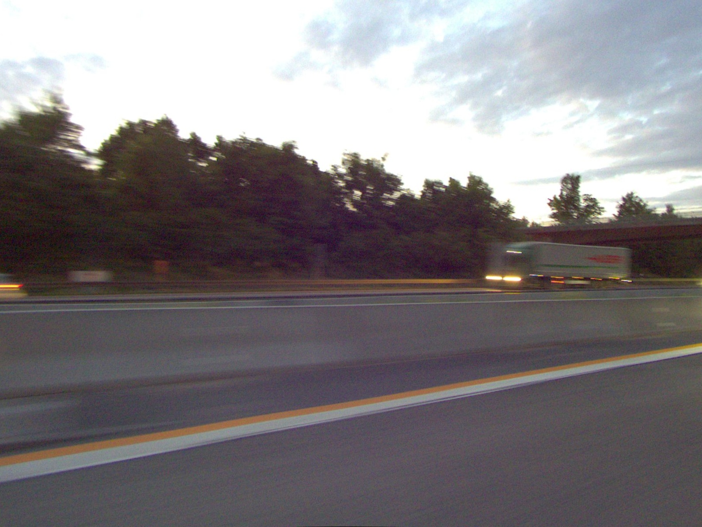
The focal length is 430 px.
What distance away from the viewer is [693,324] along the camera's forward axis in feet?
36.1

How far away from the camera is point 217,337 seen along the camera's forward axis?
214 inches

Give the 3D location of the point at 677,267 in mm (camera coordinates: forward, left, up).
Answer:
(66472, -50019, -645)

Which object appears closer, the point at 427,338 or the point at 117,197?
the point at 427,338

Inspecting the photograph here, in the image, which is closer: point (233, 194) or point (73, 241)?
point (73, 241)

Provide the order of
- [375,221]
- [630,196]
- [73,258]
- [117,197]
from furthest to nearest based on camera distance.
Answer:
[630,196] → [375,221] → [117,197] → [73,258]

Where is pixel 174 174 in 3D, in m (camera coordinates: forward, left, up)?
(32.87, 13.42, 6.49)

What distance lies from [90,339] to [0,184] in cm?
2897

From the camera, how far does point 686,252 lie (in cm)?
6621

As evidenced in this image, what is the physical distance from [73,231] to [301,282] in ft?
50.9

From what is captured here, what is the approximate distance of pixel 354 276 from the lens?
129 ft

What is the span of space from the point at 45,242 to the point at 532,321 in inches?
1229

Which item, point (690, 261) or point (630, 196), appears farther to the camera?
point (630, 196)

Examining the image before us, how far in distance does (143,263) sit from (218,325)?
29.9 m

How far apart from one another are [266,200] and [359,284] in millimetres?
11271

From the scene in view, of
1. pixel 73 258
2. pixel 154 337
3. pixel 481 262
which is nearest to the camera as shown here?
pixel 154 337

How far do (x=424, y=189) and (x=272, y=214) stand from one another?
2271 cm

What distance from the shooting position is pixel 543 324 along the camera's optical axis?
27.5 ft

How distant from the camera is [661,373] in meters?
6.37

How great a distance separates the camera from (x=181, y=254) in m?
33.0

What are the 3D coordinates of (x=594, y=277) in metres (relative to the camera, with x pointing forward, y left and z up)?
(42.32, -23.82, -1.31)

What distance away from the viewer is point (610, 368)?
657 cm

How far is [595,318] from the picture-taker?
9.29 metres
